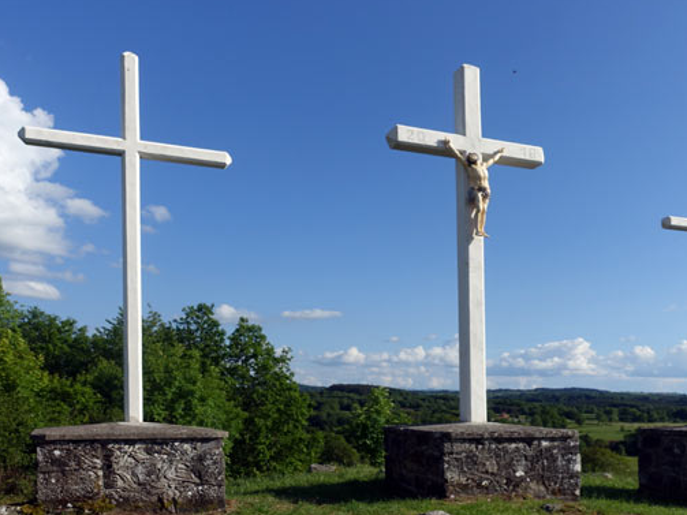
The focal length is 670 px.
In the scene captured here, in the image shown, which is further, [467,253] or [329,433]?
[329,433]

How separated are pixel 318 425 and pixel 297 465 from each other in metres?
12.8

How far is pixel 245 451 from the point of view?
2886 centimetres

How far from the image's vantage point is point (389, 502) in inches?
290

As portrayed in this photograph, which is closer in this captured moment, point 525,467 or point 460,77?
point 525,467

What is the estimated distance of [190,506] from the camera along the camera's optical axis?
7.05 meters

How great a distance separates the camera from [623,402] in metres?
69.1

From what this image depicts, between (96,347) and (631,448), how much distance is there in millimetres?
28343

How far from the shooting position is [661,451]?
9.21 meters

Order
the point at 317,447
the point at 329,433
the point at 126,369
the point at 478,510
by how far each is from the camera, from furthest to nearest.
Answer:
the point at 329,433, the point at 317,447, the point at 126,369, the point at 478,510

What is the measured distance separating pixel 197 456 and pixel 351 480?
3.15m

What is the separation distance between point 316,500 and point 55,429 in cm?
293

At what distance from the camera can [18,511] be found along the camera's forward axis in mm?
6809

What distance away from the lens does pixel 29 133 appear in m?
7.84

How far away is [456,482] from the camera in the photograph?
7121 mm

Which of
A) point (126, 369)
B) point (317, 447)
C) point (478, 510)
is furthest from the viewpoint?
point (317, 447)

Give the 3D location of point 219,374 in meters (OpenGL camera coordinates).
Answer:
(-5.49, -5.24, -30.20)

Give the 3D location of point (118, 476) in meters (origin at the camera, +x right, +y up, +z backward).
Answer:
(-2.27, -2.21, -6.94)

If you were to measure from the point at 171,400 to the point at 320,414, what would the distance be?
845 inches

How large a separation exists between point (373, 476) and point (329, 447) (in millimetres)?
26417

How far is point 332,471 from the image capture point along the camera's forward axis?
35.4 ft

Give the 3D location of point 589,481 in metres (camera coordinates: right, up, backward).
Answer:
(4.00, -3.65, -10.54)

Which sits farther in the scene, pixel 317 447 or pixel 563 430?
pixel 317 447
